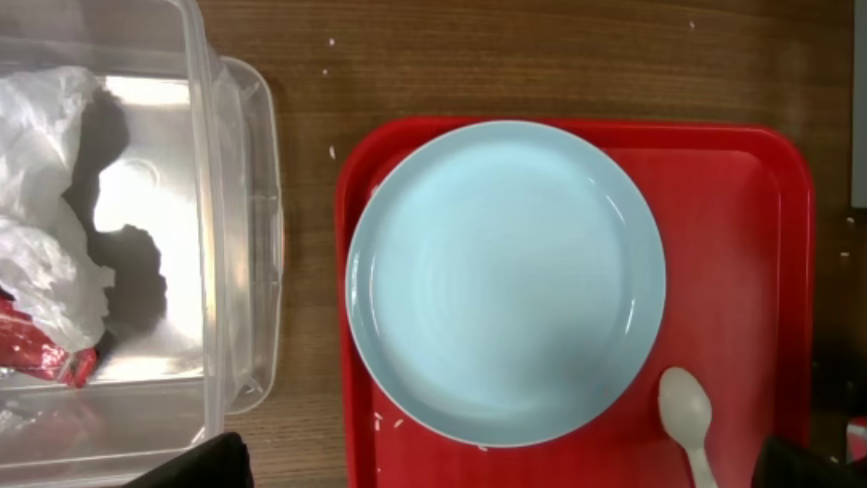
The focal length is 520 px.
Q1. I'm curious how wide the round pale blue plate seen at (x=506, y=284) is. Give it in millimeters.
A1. 185

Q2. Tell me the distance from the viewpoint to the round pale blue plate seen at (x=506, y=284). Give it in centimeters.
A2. 31.2

